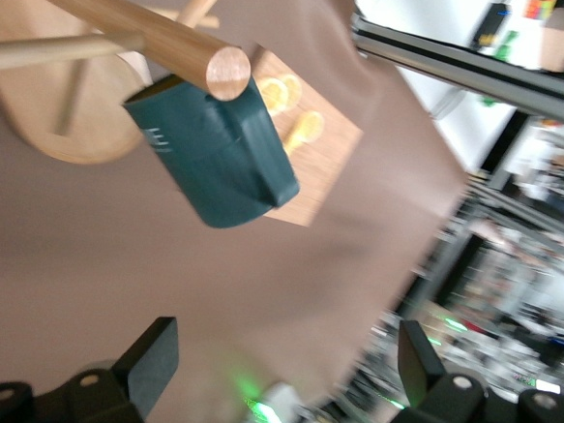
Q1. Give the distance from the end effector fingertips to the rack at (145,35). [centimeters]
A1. 16.4 cm.

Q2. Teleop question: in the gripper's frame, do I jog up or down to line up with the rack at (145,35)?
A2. Up.

